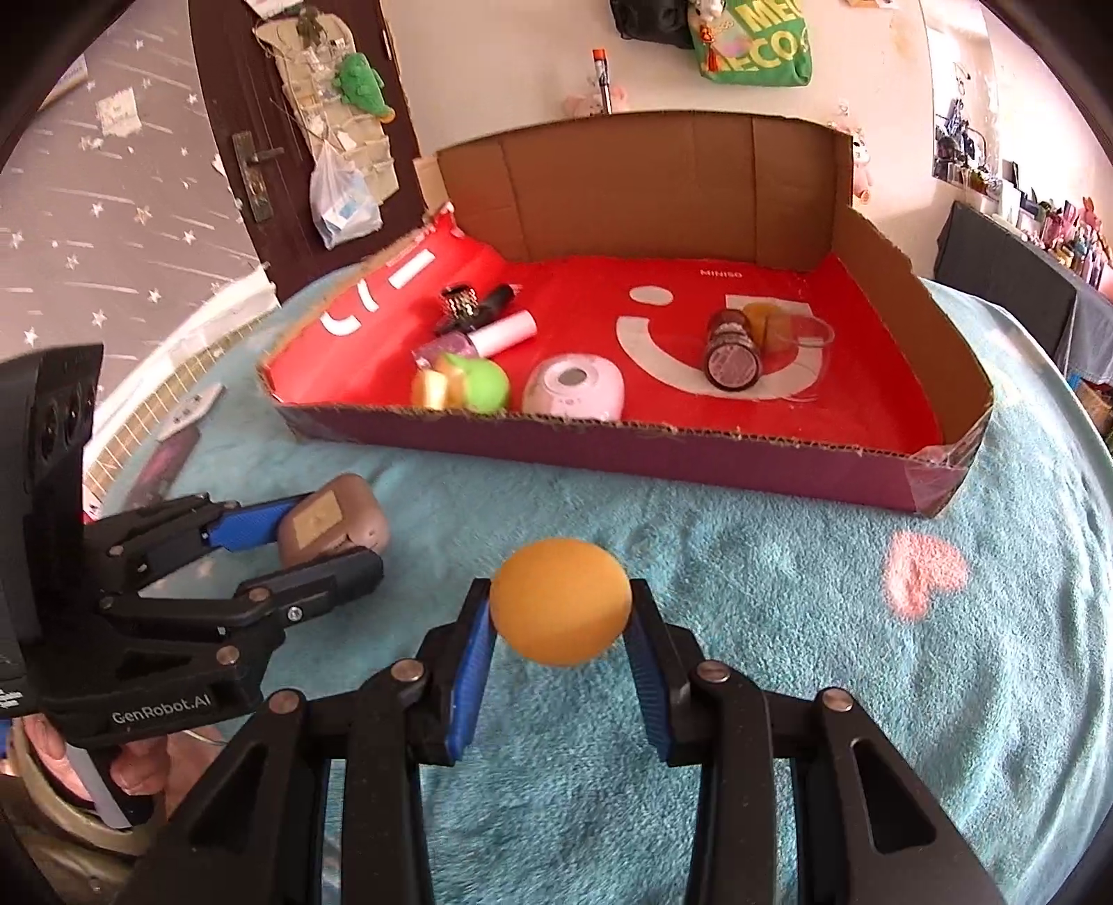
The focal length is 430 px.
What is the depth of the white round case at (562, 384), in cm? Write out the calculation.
Actual span ~ 4.5 cm
Endpoints: (527, 381), (624, 390)
Apparent span = sqrt((624 - 527)**2 + (390 - 381)**2) = 97 px
Distance from the camera = focal length * actual span / apparent span = 430 * 4.5 / 97 = 19.9 cm
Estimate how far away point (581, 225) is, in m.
0.331
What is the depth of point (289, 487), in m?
0.220
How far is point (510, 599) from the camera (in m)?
0.107
